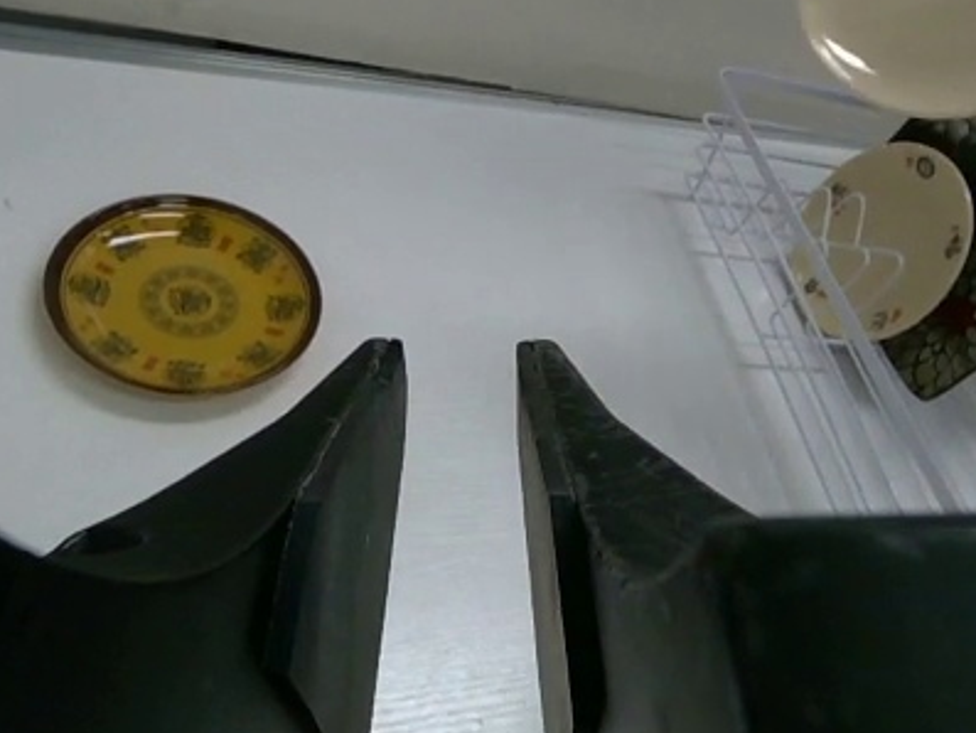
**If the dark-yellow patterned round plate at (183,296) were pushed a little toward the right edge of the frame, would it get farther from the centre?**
no

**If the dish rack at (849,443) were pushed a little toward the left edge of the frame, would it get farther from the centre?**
no

